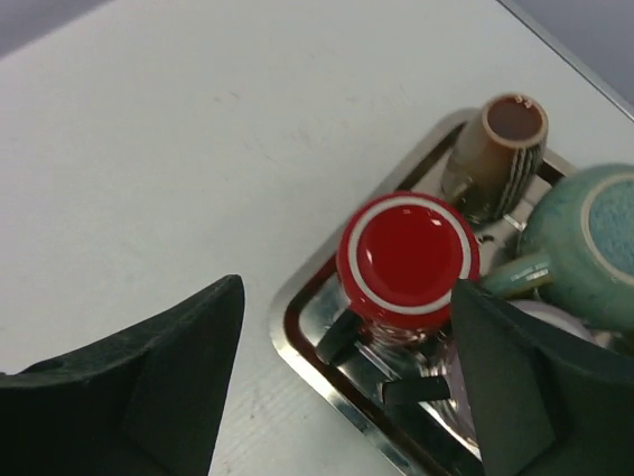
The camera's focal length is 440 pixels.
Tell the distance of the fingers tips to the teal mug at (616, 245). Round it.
18 centimeters
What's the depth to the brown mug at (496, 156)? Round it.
28 centimeters
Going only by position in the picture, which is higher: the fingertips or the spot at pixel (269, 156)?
The spot at pixel (269, 156)
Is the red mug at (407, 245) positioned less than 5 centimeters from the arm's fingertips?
No
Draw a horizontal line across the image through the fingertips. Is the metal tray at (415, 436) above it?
No
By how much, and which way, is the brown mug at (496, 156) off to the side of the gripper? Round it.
9 centimeters to the right
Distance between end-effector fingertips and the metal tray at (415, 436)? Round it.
19 centimeters
